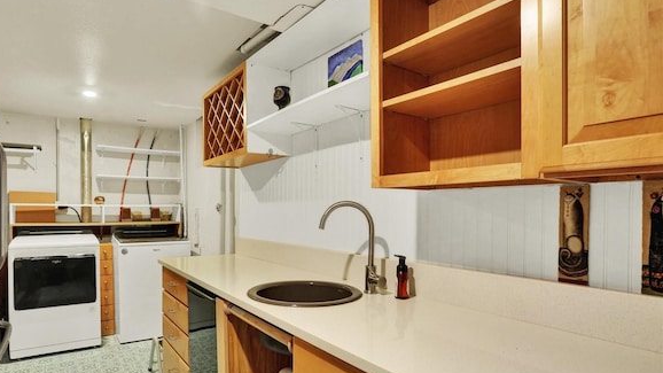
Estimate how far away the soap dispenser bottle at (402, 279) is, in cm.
143.7
